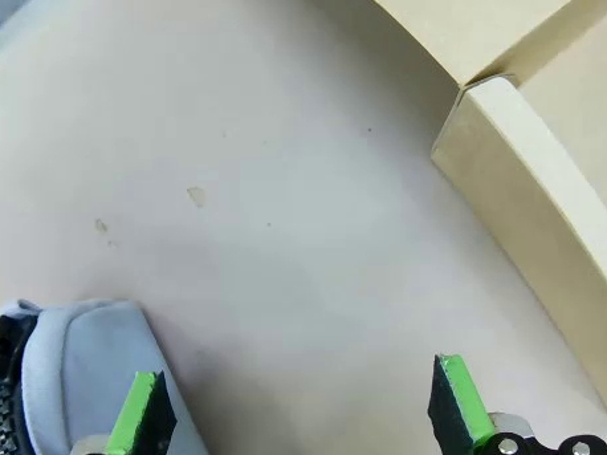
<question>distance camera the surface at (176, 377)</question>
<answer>Maybe 24.3 cm.</answer>
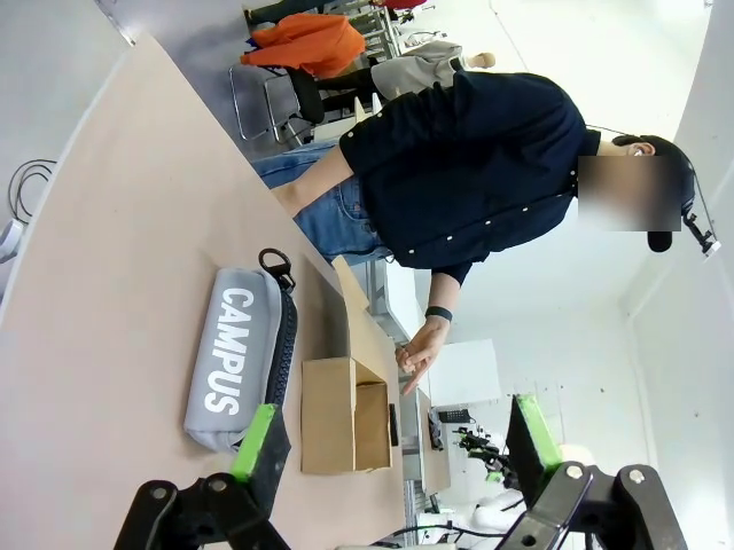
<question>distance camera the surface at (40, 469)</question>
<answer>Maybe 20.9 cm.</answer>
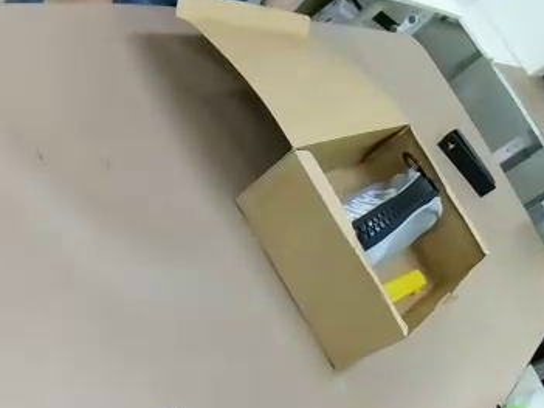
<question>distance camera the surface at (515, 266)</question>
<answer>Maybe 85.1 cm.</answer>
